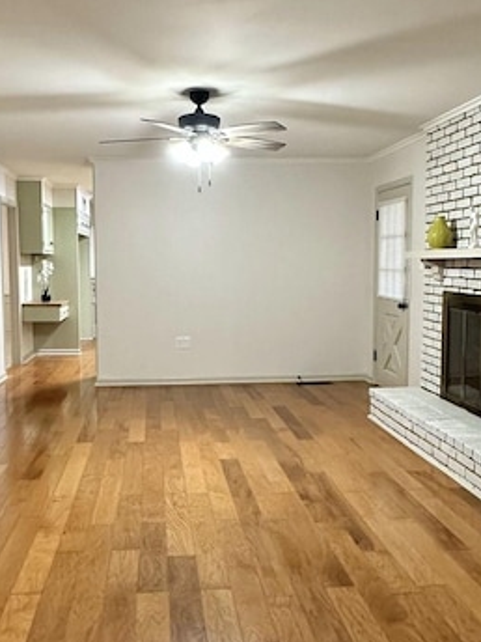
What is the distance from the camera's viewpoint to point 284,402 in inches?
242

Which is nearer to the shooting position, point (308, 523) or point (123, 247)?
point (308, 523)

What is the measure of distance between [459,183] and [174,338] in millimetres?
3330

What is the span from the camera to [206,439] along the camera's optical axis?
486cm

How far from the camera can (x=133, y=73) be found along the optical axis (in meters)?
3.60

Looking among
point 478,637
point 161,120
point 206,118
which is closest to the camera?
point 478,637

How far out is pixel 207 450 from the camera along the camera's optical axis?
4564mm

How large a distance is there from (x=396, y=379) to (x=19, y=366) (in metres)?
4.60

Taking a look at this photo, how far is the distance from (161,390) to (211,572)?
13.0 feet

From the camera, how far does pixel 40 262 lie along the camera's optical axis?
8.47 metres

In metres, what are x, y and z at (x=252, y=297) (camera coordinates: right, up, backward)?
(0.10, 0.26, -6.99)

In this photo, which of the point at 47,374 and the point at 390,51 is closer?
the point at 390,51

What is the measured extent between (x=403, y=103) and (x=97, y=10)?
260 centimetres

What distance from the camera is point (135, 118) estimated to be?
15.7 ft

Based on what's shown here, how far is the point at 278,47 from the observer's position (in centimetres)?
326

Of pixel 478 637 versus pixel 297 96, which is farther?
pixel 297 96

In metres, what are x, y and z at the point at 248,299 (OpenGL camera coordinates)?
(0.06, 0.24, -6.99)

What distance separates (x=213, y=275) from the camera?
22.7 ft

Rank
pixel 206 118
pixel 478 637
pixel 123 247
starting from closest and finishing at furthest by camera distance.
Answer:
pixel 478 637 < pixel 206 118 < pixel 123 247

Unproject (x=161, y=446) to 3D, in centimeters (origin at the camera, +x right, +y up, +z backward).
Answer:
(-60, -92, -464)

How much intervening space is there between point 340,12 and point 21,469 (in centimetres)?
322

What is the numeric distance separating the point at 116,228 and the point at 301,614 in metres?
5.00

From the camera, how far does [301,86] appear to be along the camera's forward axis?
4.04 metres
